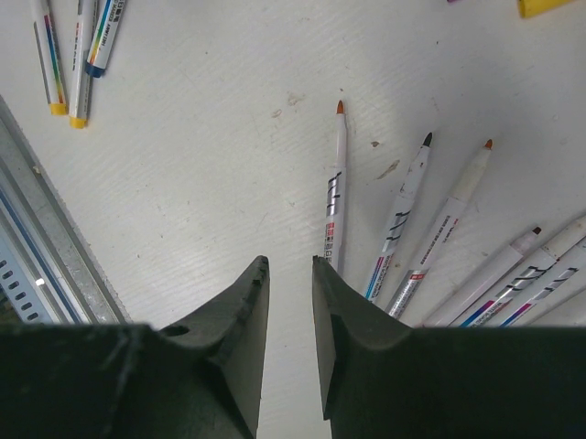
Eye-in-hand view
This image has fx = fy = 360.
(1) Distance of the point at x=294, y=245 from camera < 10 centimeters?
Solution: no
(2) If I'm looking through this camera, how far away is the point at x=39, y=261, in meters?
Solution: 0.308 meters
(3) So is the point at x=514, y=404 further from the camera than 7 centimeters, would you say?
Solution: no
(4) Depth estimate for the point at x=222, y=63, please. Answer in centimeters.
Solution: 21.3 centimeters
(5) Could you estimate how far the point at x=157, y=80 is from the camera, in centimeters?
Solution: 22.9 centimeters
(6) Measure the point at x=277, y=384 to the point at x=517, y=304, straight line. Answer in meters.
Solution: 0.167 meters
